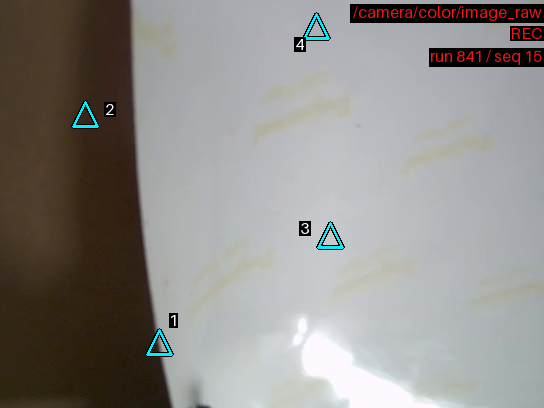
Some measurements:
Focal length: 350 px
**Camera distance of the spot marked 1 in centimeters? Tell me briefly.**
About 8.0 centimetres from the camera.

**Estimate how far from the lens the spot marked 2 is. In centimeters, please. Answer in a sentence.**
It's 5.5 centimetres away.

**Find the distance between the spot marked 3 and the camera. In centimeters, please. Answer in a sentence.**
I'd say 9.4 centimetres.

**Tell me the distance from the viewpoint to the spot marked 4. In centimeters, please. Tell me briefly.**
About 7.7 centimetres.

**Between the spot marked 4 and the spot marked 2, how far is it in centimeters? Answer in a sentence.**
That's roughly 4.9 centimetres.

